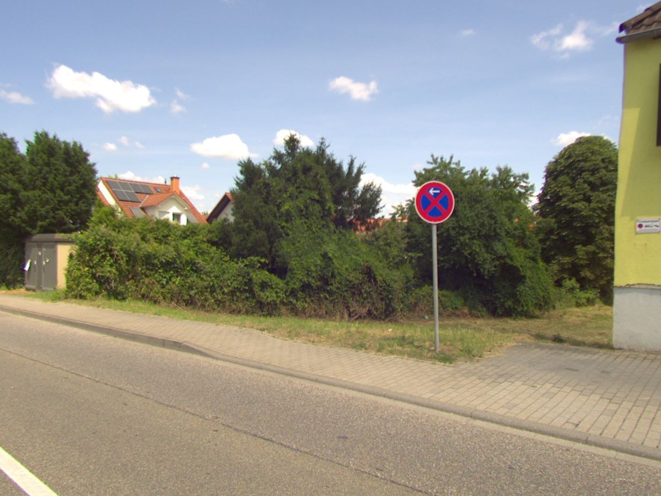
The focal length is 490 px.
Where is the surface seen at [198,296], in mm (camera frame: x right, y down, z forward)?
(-4819, 1721, 17655)

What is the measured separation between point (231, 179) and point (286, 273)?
649 cm

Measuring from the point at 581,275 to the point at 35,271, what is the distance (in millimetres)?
33897

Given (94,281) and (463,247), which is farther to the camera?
(463,247)

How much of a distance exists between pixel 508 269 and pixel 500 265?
107cm

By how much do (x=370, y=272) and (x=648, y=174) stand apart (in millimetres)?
15152

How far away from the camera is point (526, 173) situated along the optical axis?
31620 millimetres

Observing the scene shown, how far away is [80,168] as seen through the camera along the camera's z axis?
19.9 metres

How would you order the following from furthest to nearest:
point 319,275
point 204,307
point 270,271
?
point 270,271
point 319,275
point 204,307

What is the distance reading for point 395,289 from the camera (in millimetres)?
22071

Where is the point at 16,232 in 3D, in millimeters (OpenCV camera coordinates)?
(-12455, -607, 19065)

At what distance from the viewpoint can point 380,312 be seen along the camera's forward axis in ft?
72.8

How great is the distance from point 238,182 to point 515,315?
16.2 m

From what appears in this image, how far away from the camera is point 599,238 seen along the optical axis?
111 ft

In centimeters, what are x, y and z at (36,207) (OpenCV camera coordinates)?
(-1136, -154, 1859)

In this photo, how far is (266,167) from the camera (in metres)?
21.9

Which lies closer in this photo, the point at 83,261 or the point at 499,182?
the point at 83,261

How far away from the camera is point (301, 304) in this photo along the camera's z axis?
19953 millimetres

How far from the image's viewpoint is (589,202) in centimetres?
3706

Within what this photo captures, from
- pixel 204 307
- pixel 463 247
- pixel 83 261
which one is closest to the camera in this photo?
pixel 83 261

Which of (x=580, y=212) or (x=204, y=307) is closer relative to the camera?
(x=204, y=307)

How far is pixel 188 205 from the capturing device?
155ft

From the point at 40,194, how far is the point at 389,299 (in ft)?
49.5
